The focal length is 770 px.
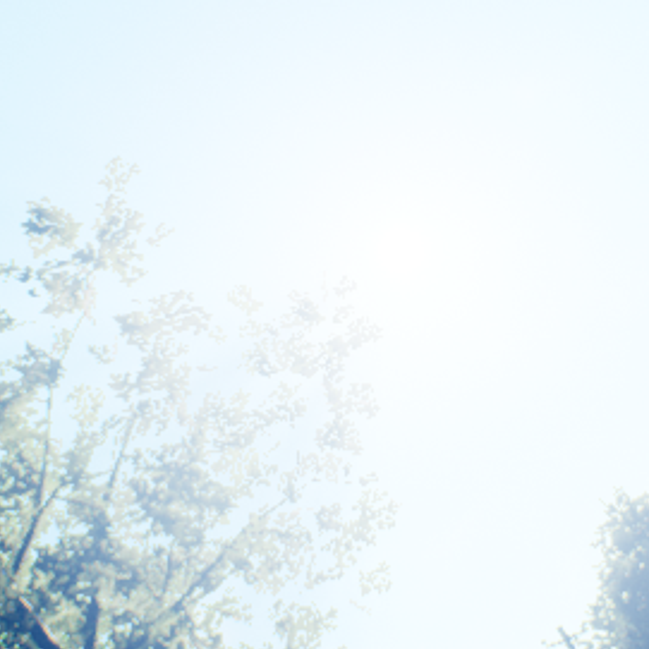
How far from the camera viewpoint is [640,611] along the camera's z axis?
223 feet

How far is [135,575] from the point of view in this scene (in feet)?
60.0

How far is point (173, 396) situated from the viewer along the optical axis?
836 inches

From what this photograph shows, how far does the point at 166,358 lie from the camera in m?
21.1
